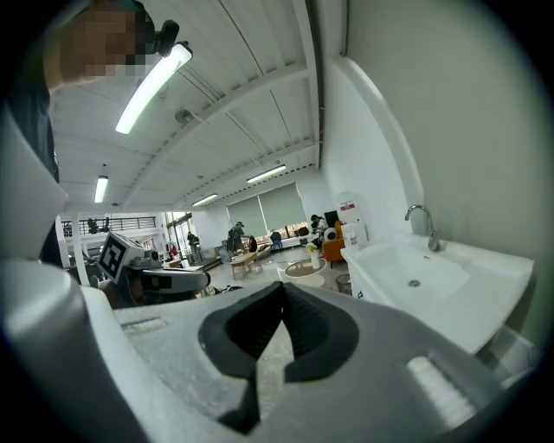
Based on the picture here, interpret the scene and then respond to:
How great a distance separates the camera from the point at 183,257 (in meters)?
5.253

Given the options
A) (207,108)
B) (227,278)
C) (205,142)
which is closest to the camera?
(207,108)

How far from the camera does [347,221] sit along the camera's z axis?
185.4cm

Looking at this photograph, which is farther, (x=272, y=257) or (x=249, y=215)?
(x=249, y=215)

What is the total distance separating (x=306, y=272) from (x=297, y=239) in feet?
12.473

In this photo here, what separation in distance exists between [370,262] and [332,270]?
5.919ft

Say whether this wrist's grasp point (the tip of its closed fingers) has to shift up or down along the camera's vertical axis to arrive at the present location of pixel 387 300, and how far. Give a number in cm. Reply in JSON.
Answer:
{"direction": "down", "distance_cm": 24.3}

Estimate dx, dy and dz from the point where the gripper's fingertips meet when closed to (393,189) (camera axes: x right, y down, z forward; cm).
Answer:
(93.1, -27.4, 73.7)

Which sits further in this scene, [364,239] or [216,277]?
[216,277]

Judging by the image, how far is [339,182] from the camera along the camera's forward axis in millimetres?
2637

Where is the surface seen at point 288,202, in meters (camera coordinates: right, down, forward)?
(0.410, -0.600, 5.395)

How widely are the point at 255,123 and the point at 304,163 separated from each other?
9.735 ft

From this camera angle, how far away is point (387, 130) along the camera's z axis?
2.341ft

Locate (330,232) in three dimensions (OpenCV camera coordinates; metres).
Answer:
(1.158, 0.340, 2.817)

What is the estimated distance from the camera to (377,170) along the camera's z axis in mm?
1008

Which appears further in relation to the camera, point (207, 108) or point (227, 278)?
point (227, 278)

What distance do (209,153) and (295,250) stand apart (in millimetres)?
4249

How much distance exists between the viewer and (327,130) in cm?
217.5

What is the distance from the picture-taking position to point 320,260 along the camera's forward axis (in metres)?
1.829

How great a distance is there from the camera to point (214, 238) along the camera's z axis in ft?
19.129

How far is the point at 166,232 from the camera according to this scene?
5111 mm

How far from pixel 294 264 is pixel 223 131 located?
2.641 metres

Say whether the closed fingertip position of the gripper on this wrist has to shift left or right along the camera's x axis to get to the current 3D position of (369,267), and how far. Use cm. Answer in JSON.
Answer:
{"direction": "right", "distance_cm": 65.4}

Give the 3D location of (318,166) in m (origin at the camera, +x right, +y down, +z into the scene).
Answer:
(1.468, -1.899, 4.595)

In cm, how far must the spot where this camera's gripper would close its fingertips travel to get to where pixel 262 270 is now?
370.0

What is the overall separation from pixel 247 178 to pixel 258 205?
144.4 centimetres

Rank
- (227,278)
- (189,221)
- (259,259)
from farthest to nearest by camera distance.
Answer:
(189,221), (259,259), (227,278)
